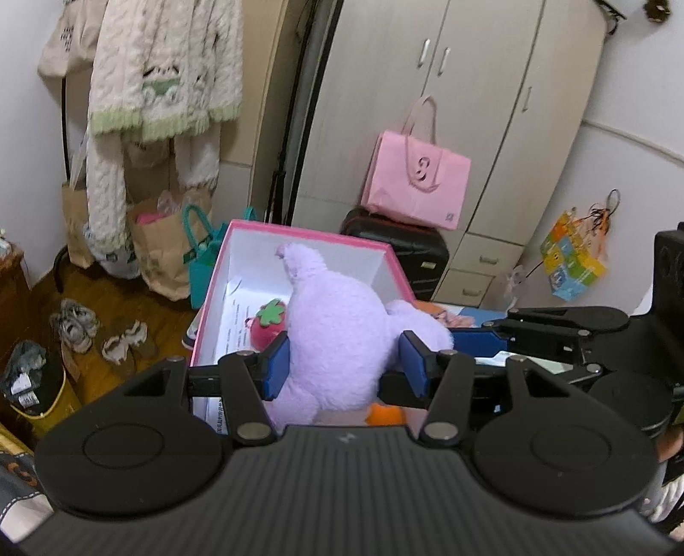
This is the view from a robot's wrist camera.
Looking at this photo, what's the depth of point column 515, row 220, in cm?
119.4
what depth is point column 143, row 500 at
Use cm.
3.4
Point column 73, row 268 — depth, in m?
1.104
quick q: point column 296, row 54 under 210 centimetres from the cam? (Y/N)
Y
